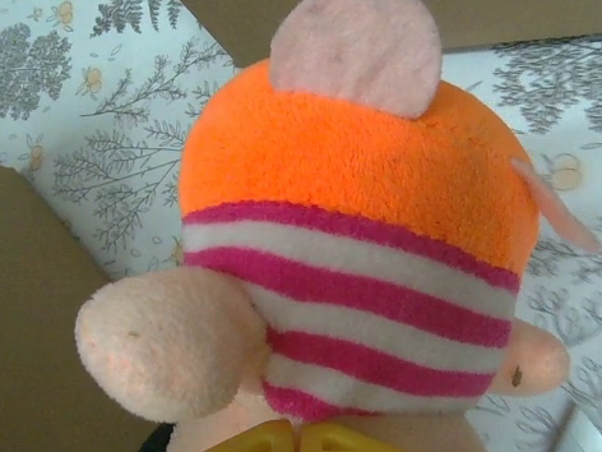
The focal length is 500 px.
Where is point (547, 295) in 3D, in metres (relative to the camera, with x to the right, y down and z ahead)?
(0.098, 0.028, 0.197)

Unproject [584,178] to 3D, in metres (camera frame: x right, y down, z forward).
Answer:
(0.113, -0.019, 0.200)

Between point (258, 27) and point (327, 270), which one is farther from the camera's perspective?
point (258, 27)

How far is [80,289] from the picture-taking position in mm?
247

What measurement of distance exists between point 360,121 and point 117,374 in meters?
0.055

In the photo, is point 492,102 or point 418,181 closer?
point 418,181

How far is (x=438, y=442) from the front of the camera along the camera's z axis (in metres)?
0.086

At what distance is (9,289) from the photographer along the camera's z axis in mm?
205

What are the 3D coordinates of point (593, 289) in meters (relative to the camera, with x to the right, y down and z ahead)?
(0.113, 0.024, 0.192)

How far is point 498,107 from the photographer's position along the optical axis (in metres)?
0.218

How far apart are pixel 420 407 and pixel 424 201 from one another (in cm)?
3.8

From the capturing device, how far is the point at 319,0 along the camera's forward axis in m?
0.084

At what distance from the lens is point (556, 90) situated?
21.0 cm

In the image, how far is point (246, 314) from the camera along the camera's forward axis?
78mm

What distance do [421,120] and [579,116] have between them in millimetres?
150

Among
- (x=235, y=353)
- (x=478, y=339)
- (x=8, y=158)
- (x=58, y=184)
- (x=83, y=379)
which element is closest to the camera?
(x=235, y=353)

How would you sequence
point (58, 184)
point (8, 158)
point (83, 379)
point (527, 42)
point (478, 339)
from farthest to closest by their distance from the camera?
point (8, 158) → point (58, 184) → point (527, 42) → point (83, 379) → point (478, 339)

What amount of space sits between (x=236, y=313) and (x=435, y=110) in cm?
5.0

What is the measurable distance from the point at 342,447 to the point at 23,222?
24.1cm

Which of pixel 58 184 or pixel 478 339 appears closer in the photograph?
pixel 478 339

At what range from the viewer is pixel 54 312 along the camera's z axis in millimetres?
215

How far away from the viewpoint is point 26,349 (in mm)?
182

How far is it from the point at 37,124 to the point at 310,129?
298 millimetres
